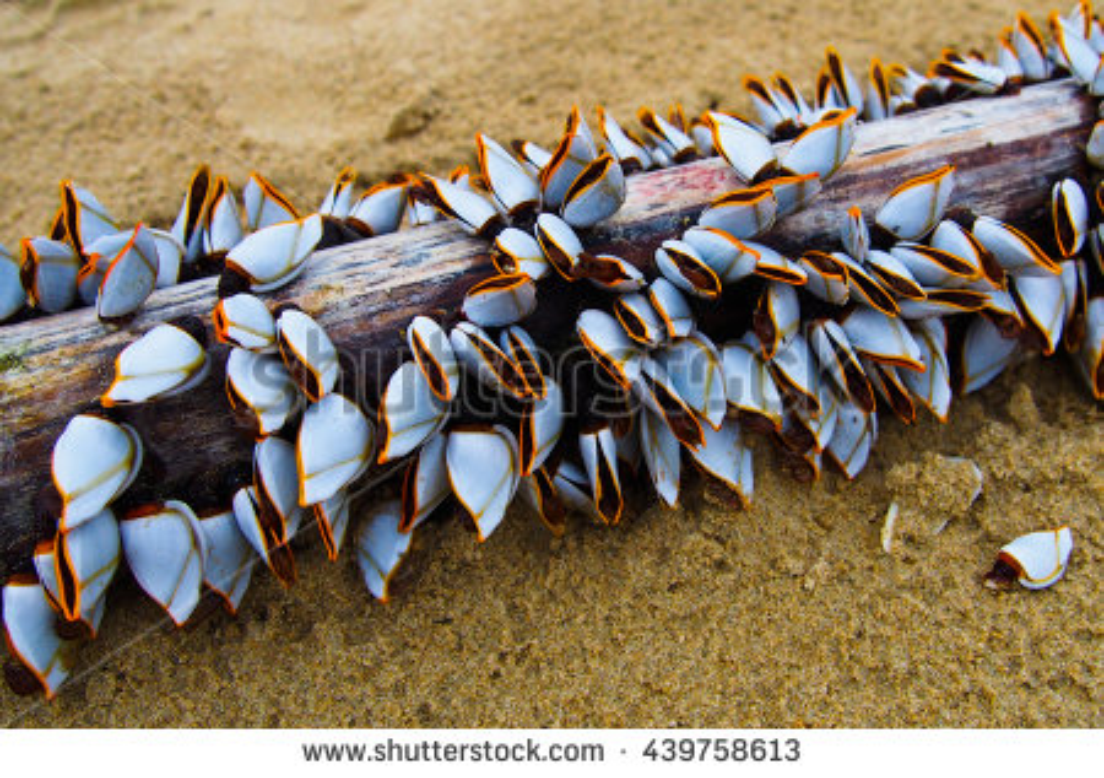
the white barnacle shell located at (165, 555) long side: 1.2 in
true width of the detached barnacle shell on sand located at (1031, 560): 0.6 in
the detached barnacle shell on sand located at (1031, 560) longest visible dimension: 1.0 in
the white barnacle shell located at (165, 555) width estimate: 0.8 in
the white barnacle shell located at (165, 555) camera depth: 11.9 in
